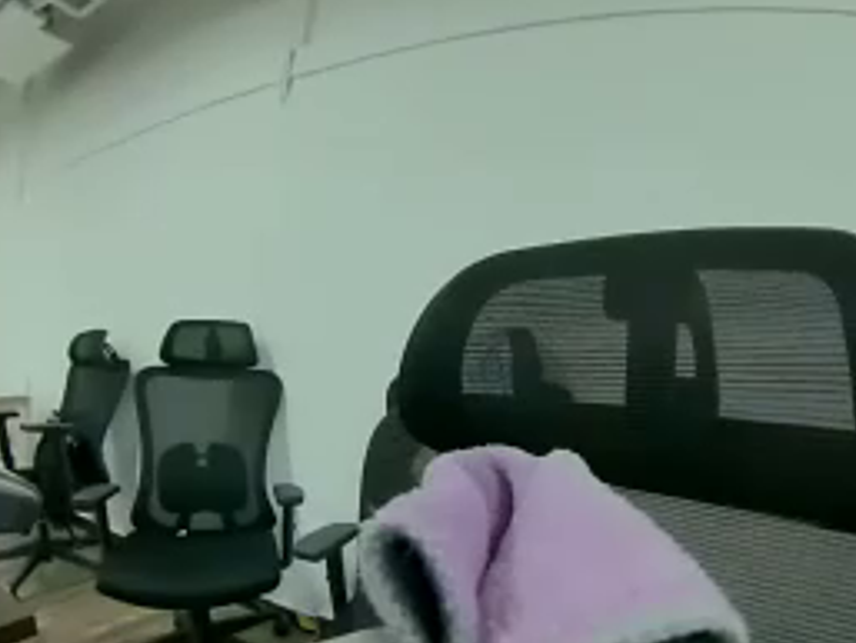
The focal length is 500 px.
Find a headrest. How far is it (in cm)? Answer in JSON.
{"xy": [734, 368], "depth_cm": 28.8}
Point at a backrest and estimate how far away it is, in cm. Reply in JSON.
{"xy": [208, 421], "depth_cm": 163.4}
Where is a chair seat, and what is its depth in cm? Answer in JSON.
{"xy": [158, 571], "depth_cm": 120.0}
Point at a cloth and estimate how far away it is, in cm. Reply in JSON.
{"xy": [527, 588], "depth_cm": 8.5}
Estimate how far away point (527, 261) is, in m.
0.384
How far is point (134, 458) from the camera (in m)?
1.985
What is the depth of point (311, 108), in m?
1.718
